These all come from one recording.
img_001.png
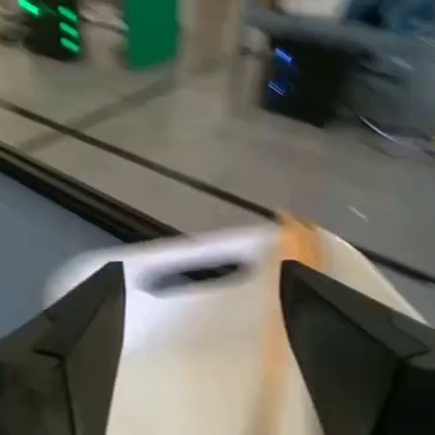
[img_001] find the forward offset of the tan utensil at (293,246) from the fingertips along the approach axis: approx. 0.082 m
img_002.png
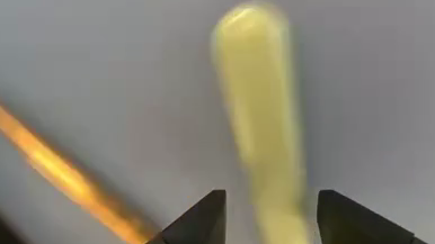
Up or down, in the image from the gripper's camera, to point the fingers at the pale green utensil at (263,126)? up
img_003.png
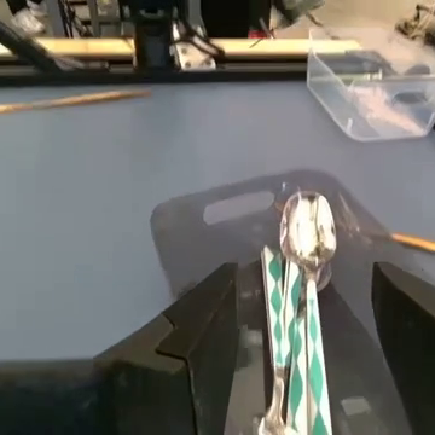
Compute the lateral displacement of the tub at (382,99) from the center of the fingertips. 0.128 m right
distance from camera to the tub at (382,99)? approx. 0.469 m
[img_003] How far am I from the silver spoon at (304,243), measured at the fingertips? approx. 0.168 m
